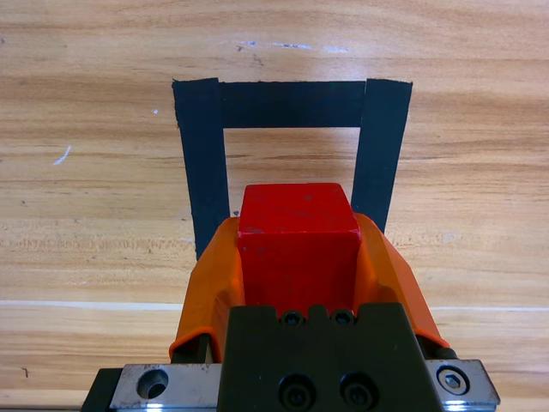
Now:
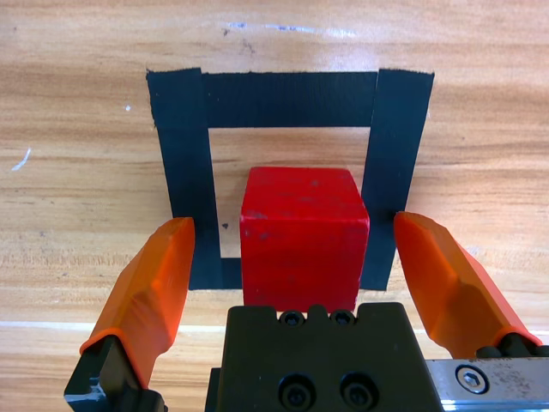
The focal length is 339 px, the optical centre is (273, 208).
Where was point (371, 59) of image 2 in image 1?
[360, 71]
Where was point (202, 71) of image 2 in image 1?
[219, 81]
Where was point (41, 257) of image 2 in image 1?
[74, 242]
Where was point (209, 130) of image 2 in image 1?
[224, 130]
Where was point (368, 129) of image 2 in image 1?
[358, 129]
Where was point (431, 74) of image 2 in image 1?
[410, 83]
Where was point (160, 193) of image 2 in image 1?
[181, 184]
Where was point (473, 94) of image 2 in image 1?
[446, 100]
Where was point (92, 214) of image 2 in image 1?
[120, 203]
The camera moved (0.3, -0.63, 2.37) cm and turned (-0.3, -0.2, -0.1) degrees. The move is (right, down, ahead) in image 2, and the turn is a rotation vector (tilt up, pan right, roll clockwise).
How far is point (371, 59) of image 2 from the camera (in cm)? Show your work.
Match in image 1: (360, 71)
Lens distortion: small
Without the rotation = (360, 71) rotated by (0.3, 0.2, 0.1) degrees = (362, 69)
Disparity in y = 69 - 59 = 10 px
Pixels from centre = 69 - 208 = -139 px
Depth = (focal length * move down - pixels from centre * move ahead) / disparity = (339 * (-0.63) - (-139) * 2.37) / 10 = (-213.57 - (-329.43)) / 10 = 115.86 / 10 = 11.6 cm
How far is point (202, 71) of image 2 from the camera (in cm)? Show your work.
Match in image 1: (219, 81)
Lens distortion: small
Without the rotation = (219, 81) rotated by (0.3, 0.2, 0.1) degrees = (220, 79)
Disparity in x = 220 - 202 = 18 px
Pixels from centre = 220 - 273 = -53 px
Depth = (focal length * move right - pixels from centre * move ahead) / disparity = (339 * 0.3 - (-53) * 2.37) / 18 = (101.7 - (-125.61)) / 18 = 227.31 / 18 = 12.6 cm
